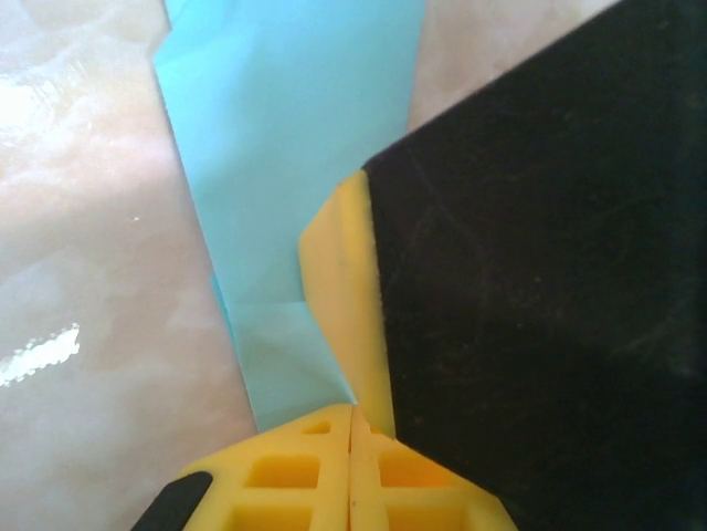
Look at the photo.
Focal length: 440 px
The point at (173, 208) is how far from the camera in centimeters? Round it. Return JSON. -> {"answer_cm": 8}
Tell me the distance between the point at (449, 455) and the point at (176, 347). Give it in centimeters. Round it. Return JSON. -> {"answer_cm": 5}
Guess how far the point at (179, 257) is from the lens. Give it in centimeters. Round it. Return JSON. -> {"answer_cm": 8}
Please determine how far apart the point at (367, 464) and the point at (203, 205) are. Give it in centimeters. Round it. Return JSON. -> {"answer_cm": 5}
Can you tell if the point at (203, 205) is closer to the camera than the point at (449, 455)? Return JSON. -> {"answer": false}
